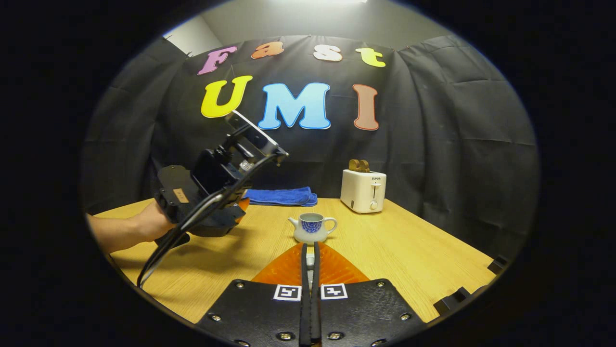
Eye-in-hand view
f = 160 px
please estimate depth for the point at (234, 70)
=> About 64.2 cm from the camera.
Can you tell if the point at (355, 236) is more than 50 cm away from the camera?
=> Nope.
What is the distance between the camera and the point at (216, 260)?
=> 21.8 cm from the camera.
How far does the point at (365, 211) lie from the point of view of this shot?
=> It's roughly 51.9 cm from the lens.
